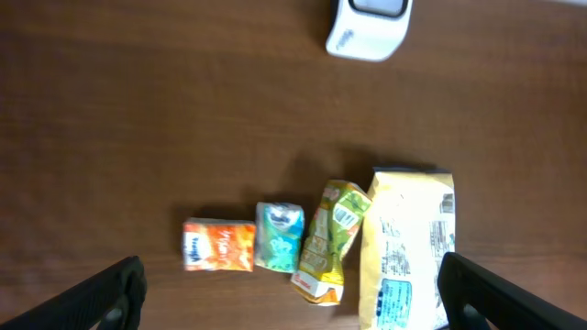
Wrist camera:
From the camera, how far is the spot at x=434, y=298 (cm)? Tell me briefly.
It's roughly 34.0 centimetres from the lens.

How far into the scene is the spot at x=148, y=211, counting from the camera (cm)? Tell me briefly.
33.3 centimetres.

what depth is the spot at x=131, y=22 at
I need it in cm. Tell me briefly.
Close to 34.9 centimetres.

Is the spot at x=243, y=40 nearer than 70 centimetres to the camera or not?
Yes

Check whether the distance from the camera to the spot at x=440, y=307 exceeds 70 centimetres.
No

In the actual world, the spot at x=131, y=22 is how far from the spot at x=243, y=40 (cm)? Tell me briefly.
Around 13.2 centimetres, point to point.

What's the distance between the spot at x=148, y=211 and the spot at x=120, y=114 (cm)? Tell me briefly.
roughly 11.5 centimetres

